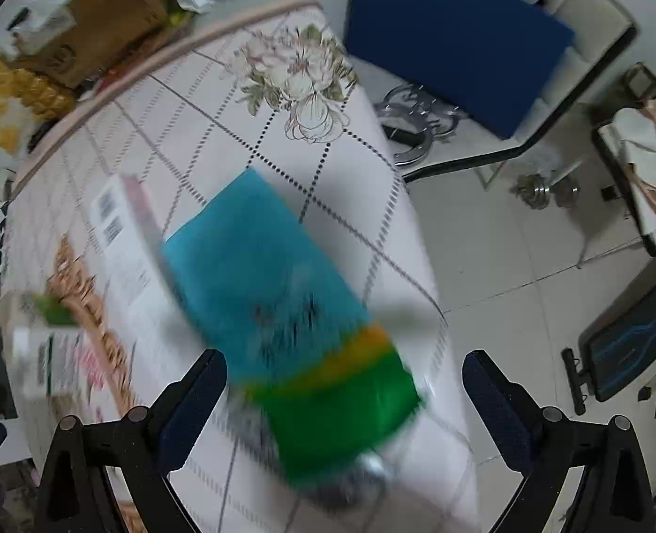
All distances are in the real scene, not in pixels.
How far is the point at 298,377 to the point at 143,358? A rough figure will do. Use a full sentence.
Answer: The distance separating the point at 298,377 and the point at 143,358 is roughly 0.15 m.
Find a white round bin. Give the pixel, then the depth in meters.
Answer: I'd need a view that shows the white round bin, and this one doesn't.
